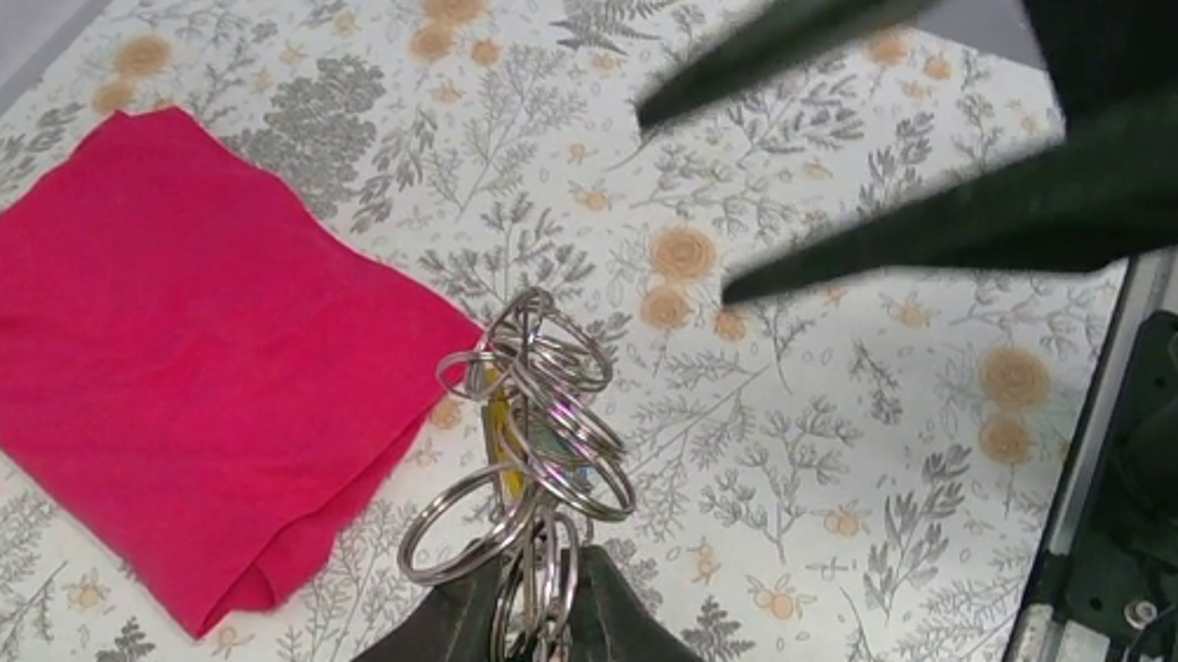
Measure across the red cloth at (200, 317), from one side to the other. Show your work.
Actual size: about 21.8 cm
Edges: (40, 482), (306, 210)
Size in the image = sqrt((306 - 40)^2 + (482 - 210)^2) = 380 px
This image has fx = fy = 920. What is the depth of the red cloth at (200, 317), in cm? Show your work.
Distance = focal length * actual size / size in the image = 920 * 21.8 / 380 = 52.8 cm
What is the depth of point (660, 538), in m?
0.483
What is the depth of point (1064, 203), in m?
0.104
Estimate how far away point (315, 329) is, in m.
0.516
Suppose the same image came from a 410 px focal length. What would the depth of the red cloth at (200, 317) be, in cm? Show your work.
Distance = focal length * actual size / size in the image = 410 * 21.8 / 380 = 23.5 cm
